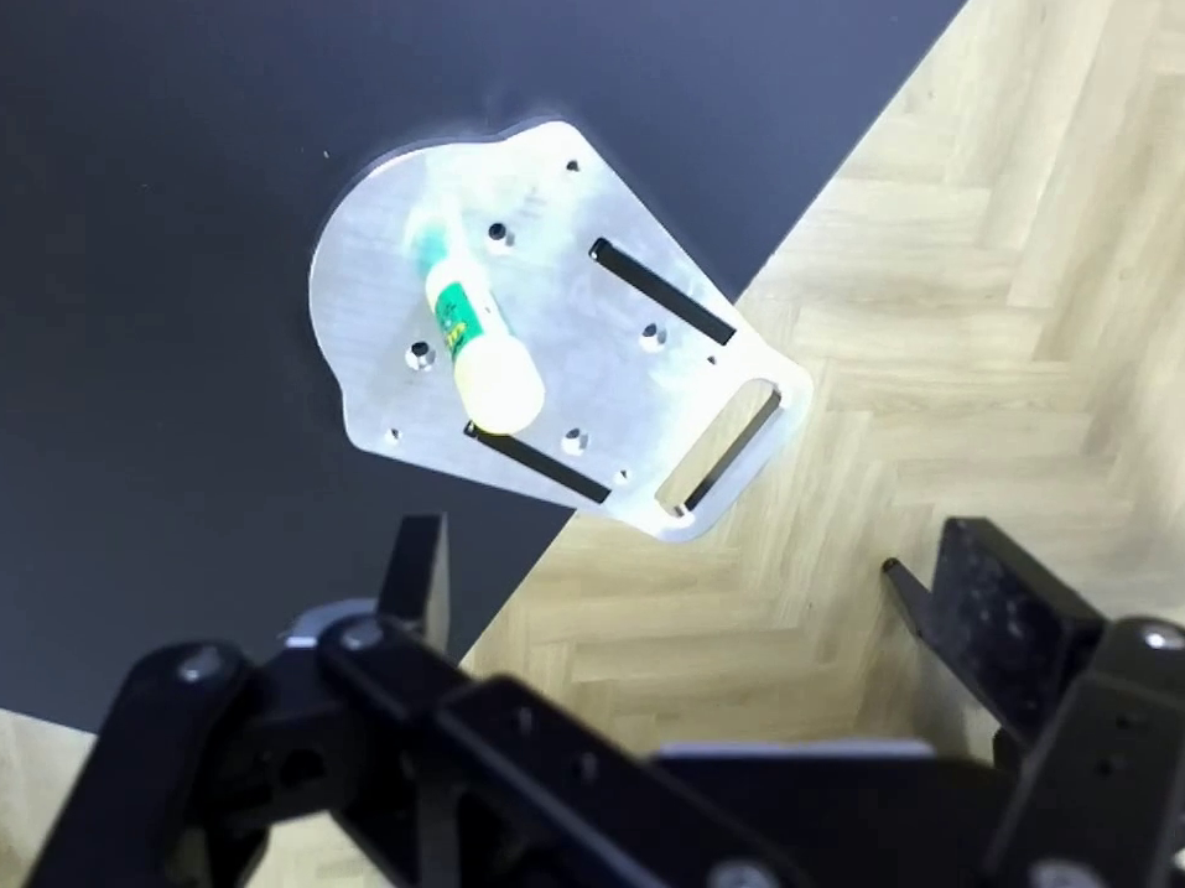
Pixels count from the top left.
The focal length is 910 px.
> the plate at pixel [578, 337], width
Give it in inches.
7.0 in
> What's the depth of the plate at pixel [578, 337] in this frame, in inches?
18.4 in
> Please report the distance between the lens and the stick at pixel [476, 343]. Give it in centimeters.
36.1 cm
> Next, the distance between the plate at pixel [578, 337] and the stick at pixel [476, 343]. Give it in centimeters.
11.8 cm
